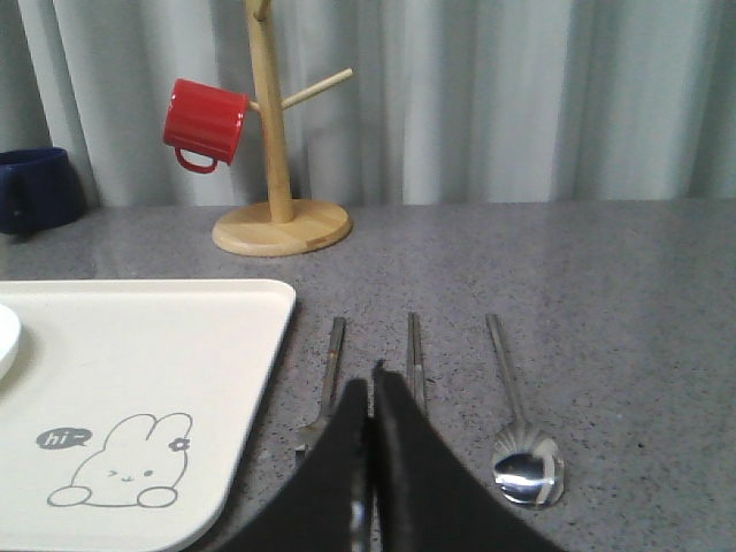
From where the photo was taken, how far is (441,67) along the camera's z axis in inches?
24.17

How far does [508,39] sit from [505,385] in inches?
16.02

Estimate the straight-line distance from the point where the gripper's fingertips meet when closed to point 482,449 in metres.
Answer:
0.221

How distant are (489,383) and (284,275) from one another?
0.749ft

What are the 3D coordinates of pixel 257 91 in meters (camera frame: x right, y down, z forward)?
(-0.105, -0.167, 0.555)

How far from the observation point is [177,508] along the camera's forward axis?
11.17 inches

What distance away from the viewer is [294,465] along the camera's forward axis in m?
0.309

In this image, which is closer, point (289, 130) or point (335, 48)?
point (335, 48)

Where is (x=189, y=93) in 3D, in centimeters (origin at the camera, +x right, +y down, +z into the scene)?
(-16.1, -15.5, 52.2)

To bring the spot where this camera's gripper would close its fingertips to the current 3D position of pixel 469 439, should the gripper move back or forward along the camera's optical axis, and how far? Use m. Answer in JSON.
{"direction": "forward", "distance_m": 0.206}

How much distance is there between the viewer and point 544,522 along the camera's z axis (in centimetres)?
27.2

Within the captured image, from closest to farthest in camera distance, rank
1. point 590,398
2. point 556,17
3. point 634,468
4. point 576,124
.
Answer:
1. point 634,468
2. point 590,398
3. point 556,17
4. point 576,124

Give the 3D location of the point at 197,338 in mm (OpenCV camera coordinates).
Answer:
(-125, 57, 426)

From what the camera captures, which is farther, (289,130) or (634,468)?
(289,130)

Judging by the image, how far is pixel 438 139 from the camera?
64.9 centimetres

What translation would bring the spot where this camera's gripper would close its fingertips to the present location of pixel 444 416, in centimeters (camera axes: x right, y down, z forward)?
(4.5, 6.1, 22.5)

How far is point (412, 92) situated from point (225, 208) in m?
0.264

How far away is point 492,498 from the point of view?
72 mm

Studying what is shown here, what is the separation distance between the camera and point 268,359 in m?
0.380

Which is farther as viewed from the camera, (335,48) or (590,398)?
(335,48)

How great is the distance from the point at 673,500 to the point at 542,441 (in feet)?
0.214

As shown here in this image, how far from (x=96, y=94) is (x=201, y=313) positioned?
35.9 cm

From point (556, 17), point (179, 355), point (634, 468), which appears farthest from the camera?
point (556, 17)

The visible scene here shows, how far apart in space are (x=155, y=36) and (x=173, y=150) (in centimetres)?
12.9

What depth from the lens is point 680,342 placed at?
0.402 meters

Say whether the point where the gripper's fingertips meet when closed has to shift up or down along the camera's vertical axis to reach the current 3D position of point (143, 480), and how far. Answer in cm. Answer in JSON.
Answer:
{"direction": "down", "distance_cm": 8.3}

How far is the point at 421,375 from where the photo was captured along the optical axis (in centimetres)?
37.5
